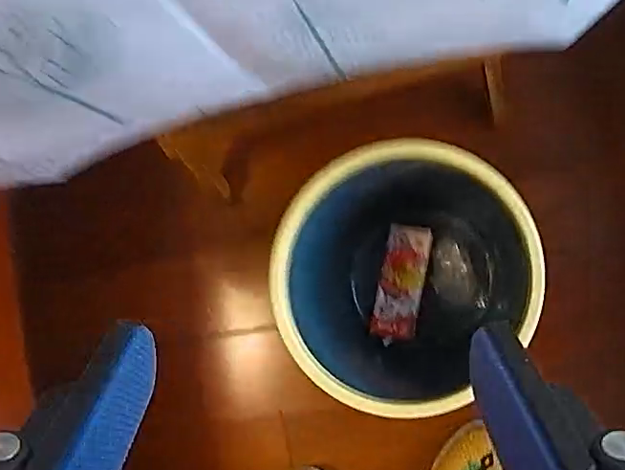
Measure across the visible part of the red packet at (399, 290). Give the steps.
True size ≈ 13.7 cm
Edges: (389, 341), (412, 226)
Size in the image = √((412 − 389)² + (341 − 226)²) = 117 px
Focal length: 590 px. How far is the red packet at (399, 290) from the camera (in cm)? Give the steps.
Depth = focal length × true size / size in the image = 590 × 13.7 / 117 = 69.1 cm
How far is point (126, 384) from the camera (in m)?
0.10
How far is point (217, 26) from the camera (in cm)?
20.0
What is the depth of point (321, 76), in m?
0.26
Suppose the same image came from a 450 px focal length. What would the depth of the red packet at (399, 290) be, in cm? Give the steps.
Depth = focal length × true size / size in the image = 450 × 13.7 / 117 = 52.7 cm
